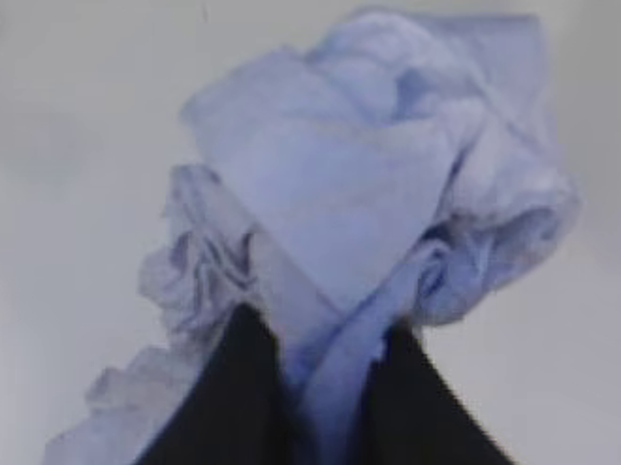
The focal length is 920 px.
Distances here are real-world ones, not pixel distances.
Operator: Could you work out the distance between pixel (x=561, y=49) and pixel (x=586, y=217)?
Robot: around 4.4 centimetres
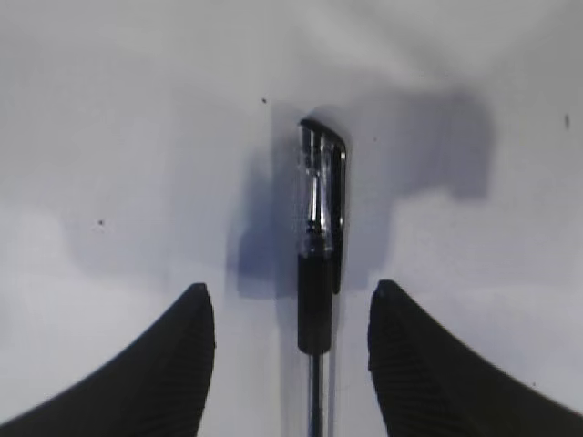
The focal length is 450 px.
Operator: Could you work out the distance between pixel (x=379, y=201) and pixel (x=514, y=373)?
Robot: around 7.4 centimetres
